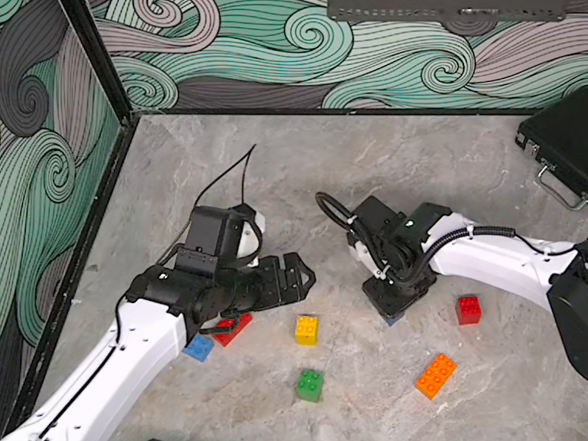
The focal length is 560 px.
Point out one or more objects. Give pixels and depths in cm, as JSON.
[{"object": "green square lego brick", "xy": [309, 383], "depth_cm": 82.2}, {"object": "yellow square lego brick", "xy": [307, 328], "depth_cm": 88.0}]
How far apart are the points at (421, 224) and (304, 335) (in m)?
0.319
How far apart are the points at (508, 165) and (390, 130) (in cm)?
25.9
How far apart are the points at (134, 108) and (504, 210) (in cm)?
85.3
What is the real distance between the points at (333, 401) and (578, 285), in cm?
48.4
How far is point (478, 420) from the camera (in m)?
0.829
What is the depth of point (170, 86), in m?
1.239
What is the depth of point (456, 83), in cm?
123.5
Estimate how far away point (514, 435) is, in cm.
81.4
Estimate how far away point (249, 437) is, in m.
0.813
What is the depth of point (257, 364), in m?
0.881
